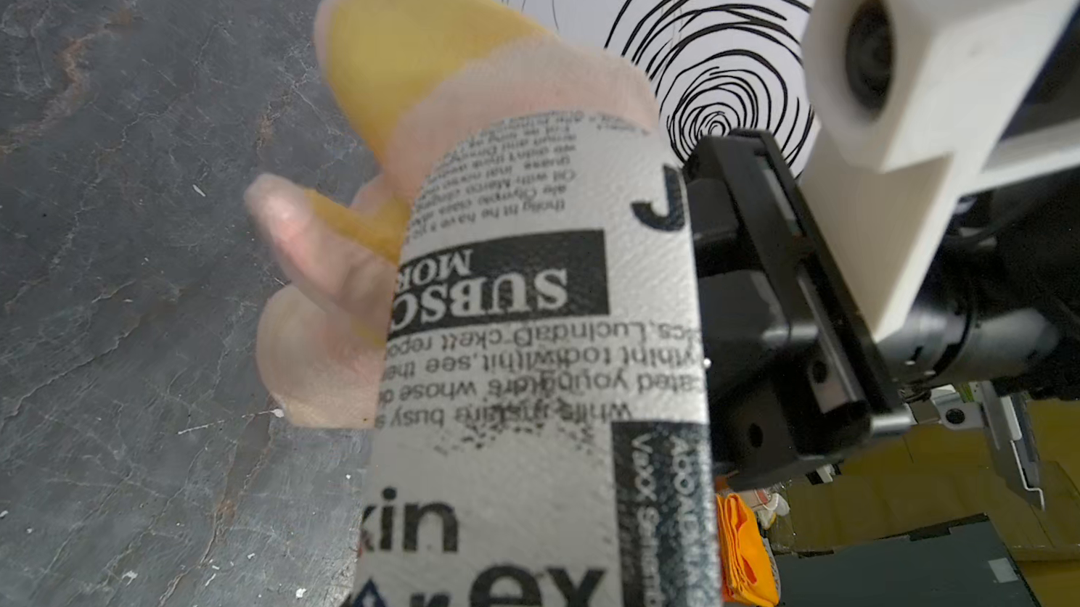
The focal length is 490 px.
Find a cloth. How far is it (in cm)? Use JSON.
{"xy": [427, 69], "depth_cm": 12.7}
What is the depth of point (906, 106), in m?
0.079
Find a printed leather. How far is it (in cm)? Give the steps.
Location: (533, 423)
Edges: (374, 438), (708, 438)
Apparent size = 708 - 374 = 334 px
True size ~ 5.7 cm
Distance from the camera = focal length * true size / apparent size = 490 * 5.7 / 334 = 8.4 cm
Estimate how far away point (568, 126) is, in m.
0.100
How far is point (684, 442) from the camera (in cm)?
7.8
